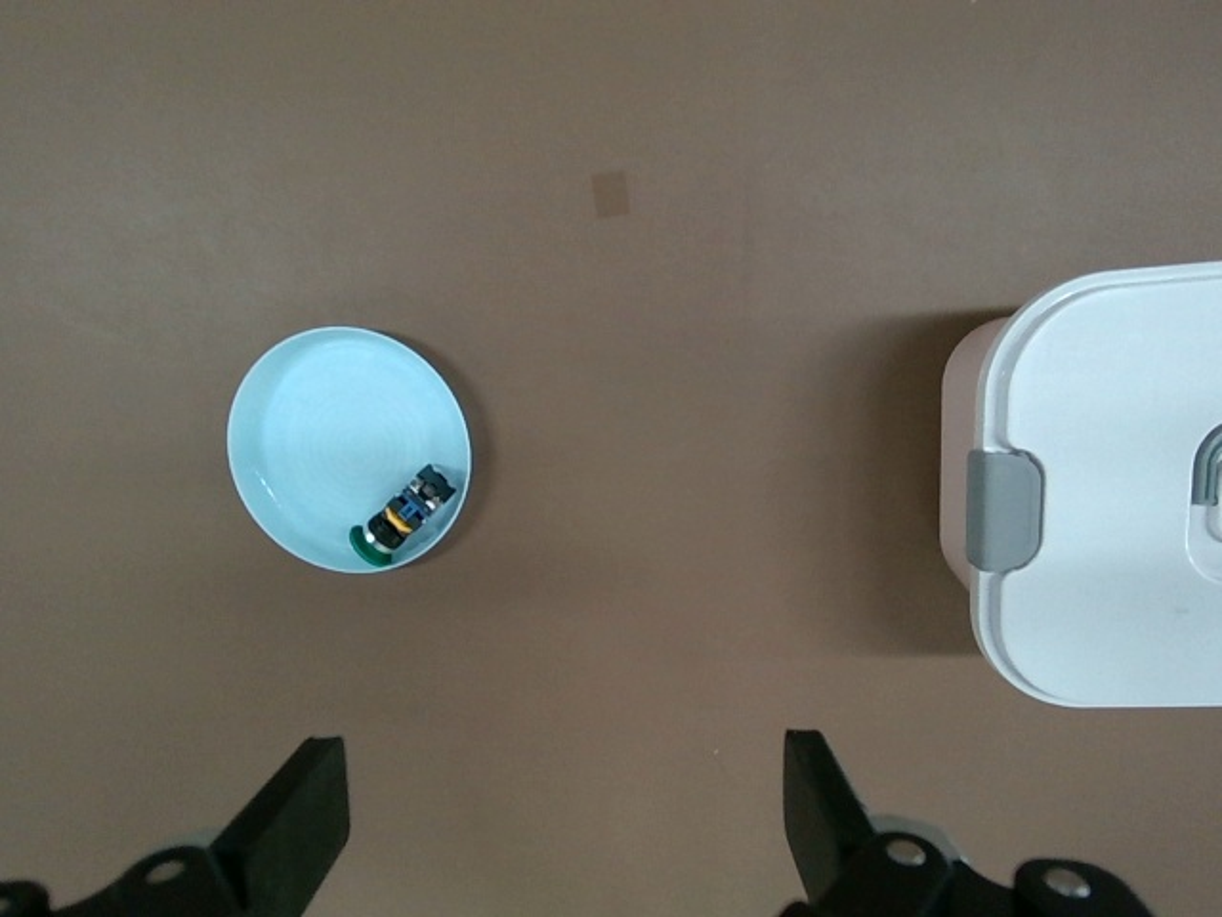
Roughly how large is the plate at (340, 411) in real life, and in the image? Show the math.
Actual span ≈ 18.4 cm
Edges: (349, 327), (349, 572)
Apparent span = 572 - 327 = 245 px
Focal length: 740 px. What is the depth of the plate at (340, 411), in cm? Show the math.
Depth = focal length * actual span / apparent span = 740 * 18.4 / 245 = 55.6 cm
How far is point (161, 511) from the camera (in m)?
0.584
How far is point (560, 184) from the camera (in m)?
0.517
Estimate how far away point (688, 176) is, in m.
0.510
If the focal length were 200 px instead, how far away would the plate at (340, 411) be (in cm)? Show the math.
Depth = focal length * actual span / apparent span = 200 * 18.4 / 245 = 15.0 cm
